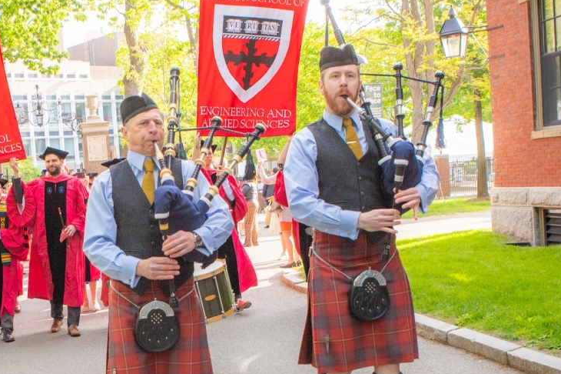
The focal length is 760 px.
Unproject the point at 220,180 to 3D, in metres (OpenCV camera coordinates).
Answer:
(-0.31, -0.03, 3.89)

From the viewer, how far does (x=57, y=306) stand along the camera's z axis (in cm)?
910

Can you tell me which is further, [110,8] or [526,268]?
[110,8]

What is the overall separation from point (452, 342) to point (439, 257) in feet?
15.1

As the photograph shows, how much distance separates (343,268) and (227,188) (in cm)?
445

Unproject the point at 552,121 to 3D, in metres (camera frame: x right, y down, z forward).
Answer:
(4.15, -0.99, 12.16)

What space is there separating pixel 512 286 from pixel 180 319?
5.61 meters

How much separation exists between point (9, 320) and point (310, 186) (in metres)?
6.10

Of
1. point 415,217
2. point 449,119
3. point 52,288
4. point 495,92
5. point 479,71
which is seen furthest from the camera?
point 449,119

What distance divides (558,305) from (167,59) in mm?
22690

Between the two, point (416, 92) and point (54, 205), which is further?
point (416, 92)

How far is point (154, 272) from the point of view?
3.50m

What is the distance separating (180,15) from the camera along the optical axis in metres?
24.8

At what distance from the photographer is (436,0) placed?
27825mm

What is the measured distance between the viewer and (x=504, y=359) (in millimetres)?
6188

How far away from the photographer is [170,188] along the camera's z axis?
354cm

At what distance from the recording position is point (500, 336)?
6.66 m

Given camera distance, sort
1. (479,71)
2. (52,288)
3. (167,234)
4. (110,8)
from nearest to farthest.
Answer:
1. (167,234)
2. (52,288)
3. (110,8)
4. (479,71)

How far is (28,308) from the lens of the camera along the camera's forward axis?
11.4 m

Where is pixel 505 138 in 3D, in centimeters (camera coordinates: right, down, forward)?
(370, -79, 1304)

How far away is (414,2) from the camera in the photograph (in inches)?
874

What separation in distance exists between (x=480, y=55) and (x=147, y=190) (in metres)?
25.9

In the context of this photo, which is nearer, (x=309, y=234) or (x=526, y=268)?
(x=309, y=234)
